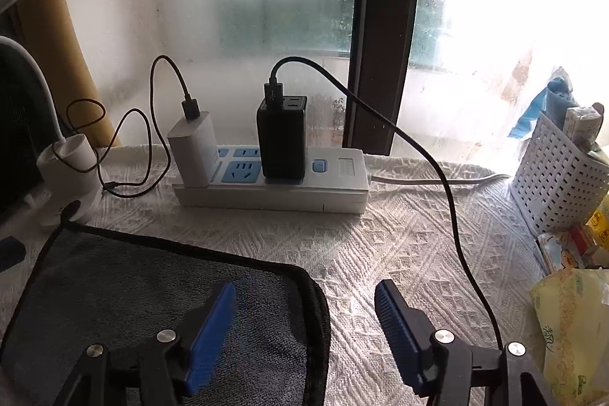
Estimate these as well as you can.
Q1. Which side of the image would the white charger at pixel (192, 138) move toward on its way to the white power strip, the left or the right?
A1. Right.

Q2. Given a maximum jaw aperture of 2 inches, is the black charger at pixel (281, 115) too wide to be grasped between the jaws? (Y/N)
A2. N.

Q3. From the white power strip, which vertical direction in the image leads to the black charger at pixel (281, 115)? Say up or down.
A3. Up.

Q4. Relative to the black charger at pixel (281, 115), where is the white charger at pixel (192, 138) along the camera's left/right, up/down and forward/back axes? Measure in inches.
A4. Left 2.9 inches, down 0.5 inches, forward 0.2 inches.

